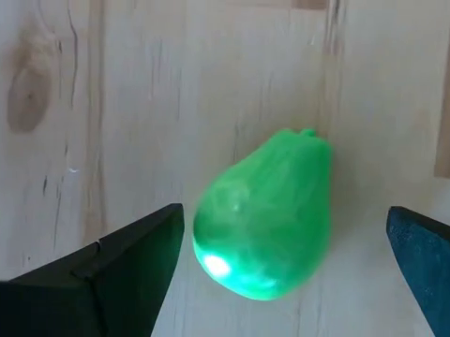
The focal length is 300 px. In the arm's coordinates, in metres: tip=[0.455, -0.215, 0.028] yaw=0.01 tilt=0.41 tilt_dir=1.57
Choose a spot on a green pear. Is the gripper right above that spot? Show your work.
Green pear: at (265, 225)
Spot straight below the gripper: (286, 224)
Offset right in the image ~ -0.008 m
Offset up in the image ~ 0.002 m
Image right, in the arm's axes = (cos(yaw), sin(yaw)) = (cos(0.01), sin(0.01)) = (1.000, 0.010)
Image up, in the arm's axes = (-sin(yaw), cos(yaw)) = (-0.010, 1.000)
Move = offset right * image right + offset up * image up = -0.008 * (1.000, 0.010) + 0.002 * (-0.010, 1.000) = (-0.008, 0.002) m
New position = tip + move = (0.455, -0.215) + (-0.008, 0.002) = (0.447, -0.213) m
Length of the move = sqrt((-0.008)**2 + 0.002**2) = 0.008 m
Lined up (within 0.02 m)? 0.008 < 0.02, so yes
